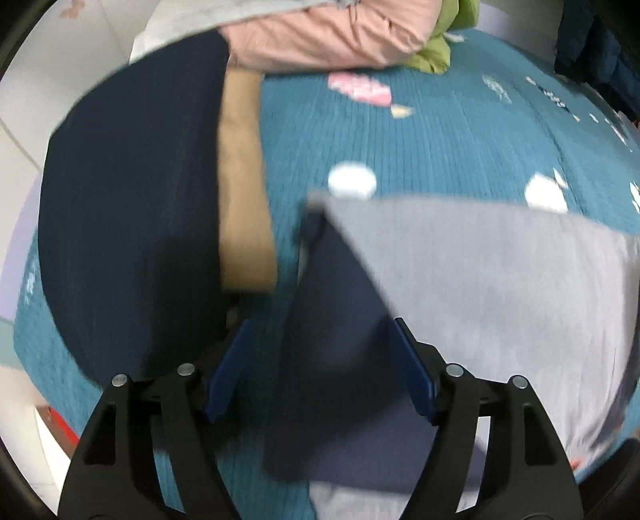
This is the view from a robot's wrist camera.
Checking: how far is point [217, 113] from the grey garment at [500, 280]?
[1] 23.8 cm [2] 13.7 cm
1
How far is the grey garment at [500, 280] from where the picture was taken?
[1] 7.7 cm [2] 14.5 cm [3] 27.4 cm
2
Distance of point [217, 113] from the lens?
[1] 14.1 cm [2] 6.5 cm
1
